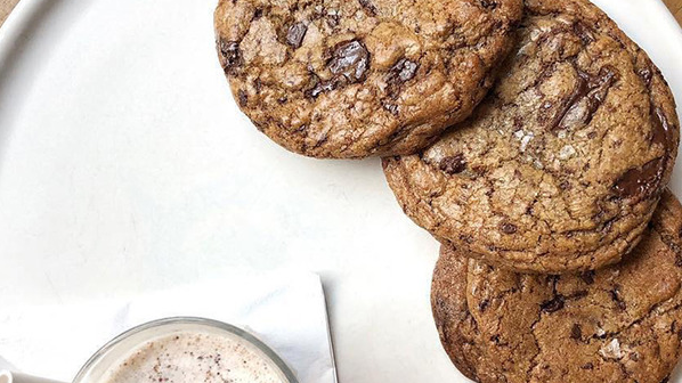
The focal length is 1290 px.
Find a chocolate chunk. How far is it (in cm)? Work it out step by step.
Pixel: (585, 98)
Edges: (555, 128), (611, 67)
Span in pixels = sqrt((611 - 555)^2 + (128 - 67)^2) = 83 px
Physical span: about 2.5 cm
Depth = focal length * physical span / span in pixels = 1290 * 2.5 / 83 = 38.9 cm
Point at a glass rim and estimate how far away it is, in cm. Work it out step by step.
Pixel: (210, 325)
Edges: (89, 357), (294, 375)
Span in pixels = sqrt((294 - 89)^2 + (375 - 357)^2) = 206 px
Physical span: about 6.3 cm
Depth = focal length * physical span / span in pixels = 1290 * 6.3 / 206 = 39.5 cm
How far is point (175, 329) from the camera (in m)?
0.40
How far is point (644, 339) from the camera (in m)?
0.41
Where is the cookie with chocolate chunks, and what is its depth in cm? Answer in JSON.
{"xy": [365, 21], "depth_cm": 39.2}
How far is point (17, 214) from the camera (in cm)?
43.6
